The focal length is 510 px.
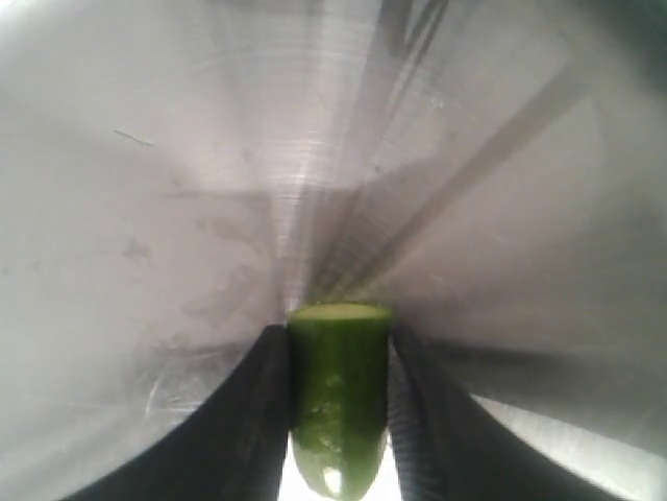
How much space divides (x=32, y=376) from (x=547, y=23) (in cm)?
16.8

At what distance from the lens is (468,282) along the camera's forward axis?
0.451 feet

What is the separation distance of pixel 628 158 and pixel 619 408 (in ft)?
0.21

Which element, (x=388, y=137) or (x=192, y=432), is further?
(x=388, y=137)

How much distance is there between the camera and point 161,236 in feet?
0.47

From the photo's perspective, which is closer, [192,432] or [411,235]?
[192,432]

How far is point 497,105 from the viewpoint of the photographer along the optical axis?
0.446 feet

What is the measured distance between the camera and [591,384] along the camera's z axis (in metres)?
0.13

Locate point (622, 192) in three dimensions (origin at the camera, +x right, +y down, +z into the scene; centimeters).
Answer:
(7.5, -0.9, 13.3)

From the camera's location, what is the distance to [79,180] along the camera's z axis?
14.4cm

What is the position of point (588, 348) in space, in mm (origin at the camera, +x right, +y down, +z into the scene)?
(66, 31, 133)

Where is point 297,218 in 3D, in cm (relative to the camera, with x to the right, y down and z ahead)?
(-1.0, -0.2, 14.1)

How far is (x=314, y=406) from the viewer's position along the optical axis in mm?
109

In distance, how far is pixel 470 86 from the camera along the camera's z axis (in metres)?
0.14

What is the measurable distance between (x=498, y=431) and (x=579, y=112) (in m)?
0.09

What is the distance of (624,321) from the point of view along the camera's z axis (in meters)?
0.13

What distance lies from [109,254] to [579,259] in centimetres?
12.7

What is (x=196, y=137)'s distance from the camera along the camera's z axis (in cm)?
14.2

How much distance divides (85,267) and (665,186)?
155 mm

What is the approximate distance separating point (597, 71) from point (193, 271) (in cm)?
11.9

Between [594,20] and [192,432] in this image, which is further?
[594,20]
